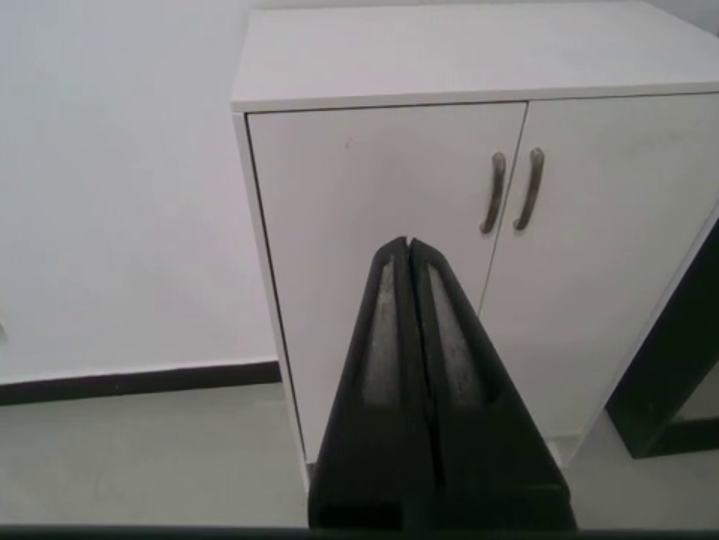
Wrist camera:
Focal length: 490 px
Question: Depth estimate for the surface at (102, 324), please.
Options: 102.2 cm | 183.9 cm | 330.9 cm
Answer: 102.2 cm

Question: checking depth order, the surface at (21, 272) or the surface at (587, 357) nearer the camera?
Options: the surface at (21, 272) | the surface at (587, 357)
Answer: the surface at (587, 357)

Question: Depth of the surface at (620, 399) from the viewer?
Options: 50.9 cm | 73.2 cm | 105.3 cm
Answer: 105.3 cm

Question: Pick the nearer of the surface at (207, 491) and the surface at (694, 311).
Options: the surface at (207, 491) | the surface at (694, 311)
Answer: the surface at (694, 311)

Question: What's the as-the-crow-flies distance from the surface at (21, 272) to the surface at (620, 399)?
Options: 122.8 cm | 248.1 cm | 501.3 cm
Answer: 122.8 cm

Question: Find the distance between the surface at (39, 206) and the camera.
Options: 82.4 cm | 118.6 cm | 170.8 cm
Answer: 82.4 cm

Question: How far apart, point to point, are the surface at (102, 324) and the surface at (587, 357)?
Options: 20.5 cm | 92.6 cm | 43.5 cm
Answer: 92.6 cm

